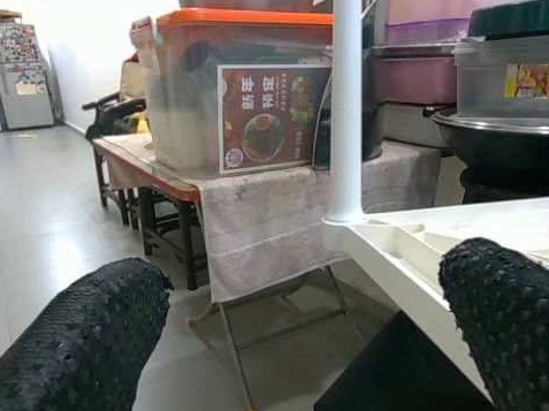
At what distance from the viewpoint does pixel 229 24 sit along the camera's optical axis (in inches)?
31.64

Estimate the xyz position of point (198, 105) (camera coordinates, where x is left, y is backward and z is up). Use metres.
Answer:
(0.133, -0.840, 0.176)

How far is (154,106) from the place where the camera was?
96.0 centimetres

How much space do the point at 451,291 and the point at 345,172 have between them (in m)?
0.46

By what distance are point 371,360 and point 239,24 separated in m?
0.60

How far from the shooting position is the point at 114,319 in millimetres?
75

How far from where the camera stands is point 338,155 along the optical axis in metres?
0.55

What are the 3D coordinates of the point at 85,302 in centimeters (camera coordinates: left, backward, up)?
(3.0, -7.4, -1.5)

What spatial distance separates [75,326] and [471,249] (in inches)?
3.00

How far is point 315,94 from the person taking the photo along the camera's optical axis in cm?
90.6

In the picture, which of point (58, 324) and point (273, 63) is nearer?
point (58, 324)

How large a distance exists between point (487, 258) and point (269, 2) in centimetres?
87.5

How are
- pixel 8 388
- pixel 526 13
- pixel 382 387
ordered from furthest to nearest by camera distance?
1. pixel 526 13
2. pixel 382 387
3. pixel 8 388

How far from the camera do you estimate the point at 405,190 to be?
105.9 cm

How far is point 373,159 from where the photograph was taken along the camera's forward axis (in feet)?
3.35

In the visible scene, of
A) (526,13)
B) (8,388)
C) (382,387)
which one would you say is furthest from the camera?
(526,13)

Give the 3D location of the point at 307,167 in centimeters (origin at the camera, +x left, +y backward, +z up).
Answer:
(-6.6, -92.2, 7.3)

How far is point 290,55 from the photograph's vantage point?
34.36 inches

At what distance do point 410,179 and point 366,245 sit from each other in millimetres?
606

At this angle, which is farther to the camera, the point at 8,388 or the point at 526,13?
the point at 526,13

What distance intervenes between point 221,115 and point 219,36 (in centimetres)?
12.9

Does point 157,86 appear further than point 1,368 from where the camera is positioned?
Yes

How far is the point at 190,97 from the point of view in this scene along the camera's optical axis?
0.84m
